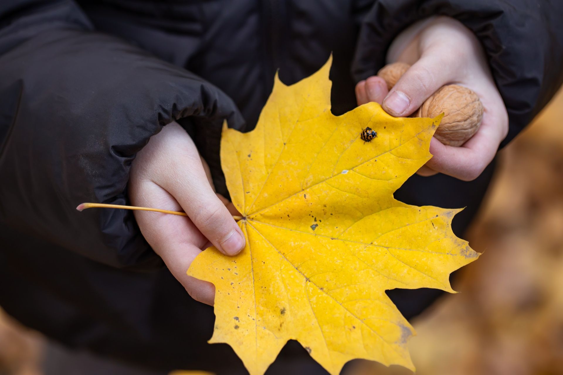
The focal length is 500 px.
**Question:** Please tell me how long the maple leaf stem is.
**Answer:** I'd say 9.0 cm.

